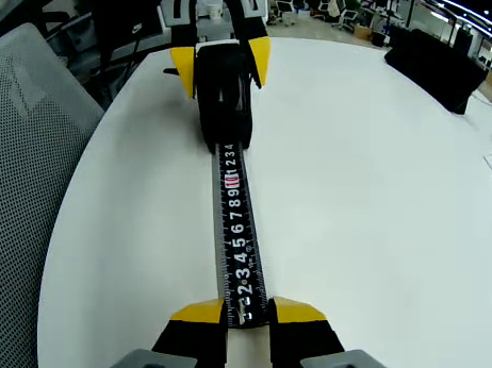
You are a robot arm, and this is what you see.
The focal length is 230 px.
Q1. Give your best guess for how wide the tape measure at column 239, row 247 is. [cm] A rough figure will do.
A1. about 2 centimeters

